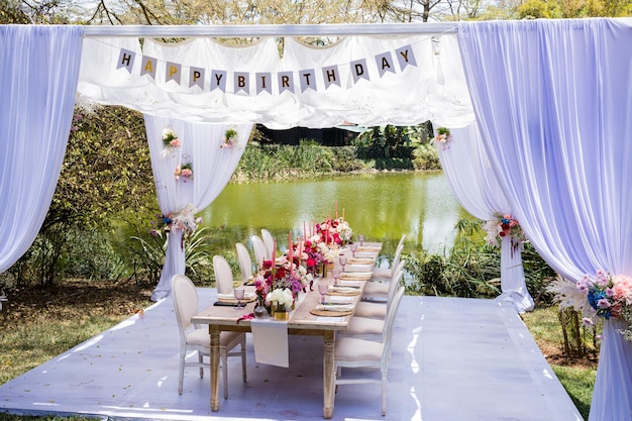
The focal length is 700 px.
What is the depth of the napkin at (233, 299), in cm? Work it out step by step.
Opposite edges: (216, 299), (256, 297)
True span ≈ 31.6 cm
Span in pixels = √((256 − 216)² + (299 − 297)²) = 40 px
Depth = focal length × true span ÷ span in pixels = 700 × 31.6 ÷ 40 = 553.0 cm
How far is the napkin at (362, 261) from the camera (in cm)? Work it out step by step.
Opposite edges: (346, 260), (375, 261)
True span ≈ 31.3 cm
Span in pixels = √((375 − 346)² + (261 − 260)²) = 29 px
Depth = focal length × true span ÷ span in pixels = 700 × 31.3 ÷ 29 = 755.5 cm
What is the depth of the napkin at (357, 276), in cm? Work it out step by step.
Opposite edges: (339, 276), (371, 276)
True span ≈ 31.5 cm
Span in pixels = 371 − 339 = 32 px
Depth = focal length × true span ÷ span in pixels = 700 × 31.5 ÷ 32 = 689.1 cm
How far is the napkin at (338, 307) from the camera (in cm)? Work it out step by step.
Opposite edges: (316, 307), (354, 307)
True span ≈ 29.2 cm
Span in pixels = 354 − 316 = 38 px
Depth = focal length × true span ÷ span in pixels = 700 × 29.2 ÷ 38 = 537.9 cm
